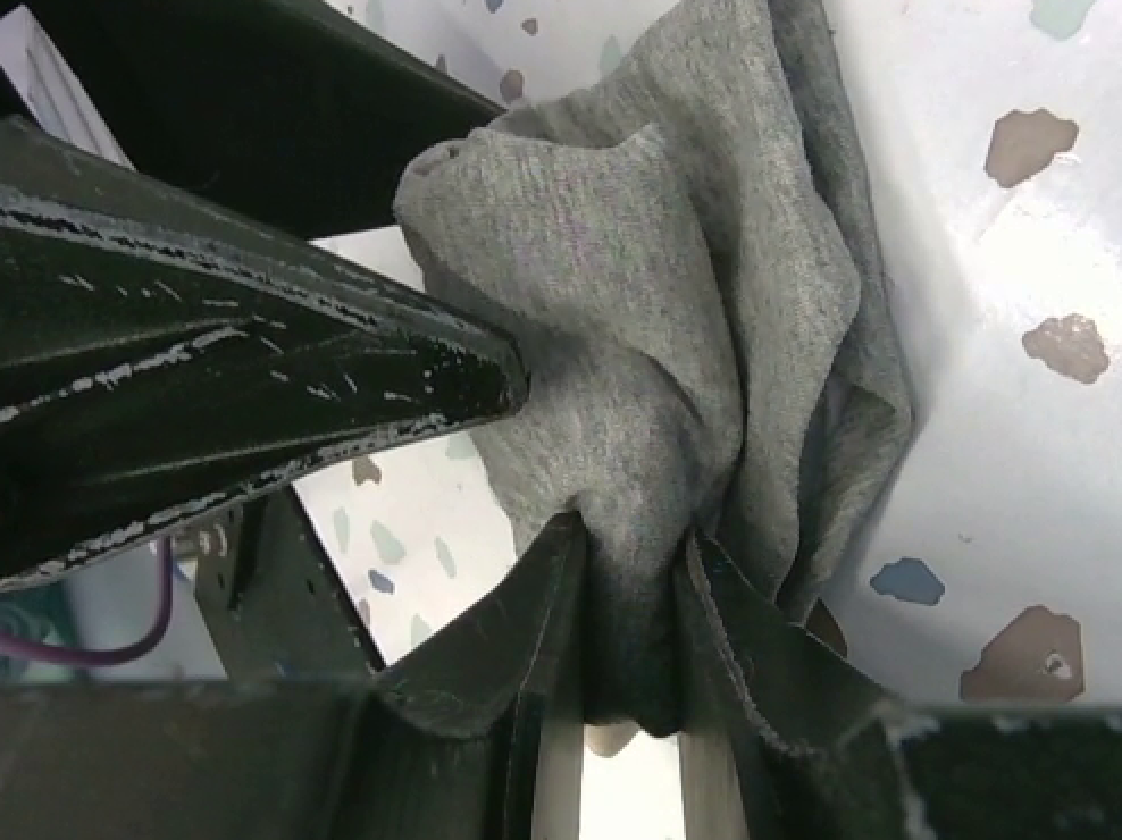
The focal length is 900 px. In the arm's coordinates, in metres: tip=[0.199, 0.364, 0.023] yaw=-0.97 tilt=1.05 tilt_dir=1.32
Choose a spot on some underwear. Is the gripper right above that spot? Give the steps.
Underwear: pixel (691, 298)
Spot straight below the gripper: (692, 517)
Error right in the picture ≈ 0.019 m
Error up in the picture ≈ 0.039 m
Picture right, in the arm's axes = (cos(yaw), sin(yaw)) = (cos(-0.97), sin(-0.97)) = (0.565, -0.825)
Picture up, in the arm's axes = (-sin(yaw), cos(yaw)) = (0.825, 0.565)
Move = error right * picture right + error up * picture up = 0.019 * (0.565, -0.825) + 0.039 * (0.825, 0.565) = (0.043, 0.006) m
Goal = tip + move = (0.199, 0.364) + (0.043, 0.006) = (0.242, 0.370) m
Length of the move = sqrt(0.043^2 + 0.006^2) = 0.043 m
Lined up (within 0.02 m)? 0.043 >= 0.02, so no
